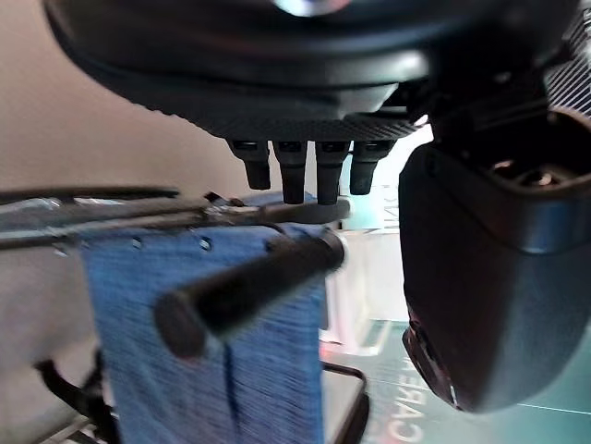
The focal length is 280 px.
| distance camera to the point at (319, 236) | 0.136 m |
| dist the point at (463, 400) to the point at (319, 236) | 0.084 m |
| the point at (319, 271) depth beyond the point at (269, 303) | 0.022 m |
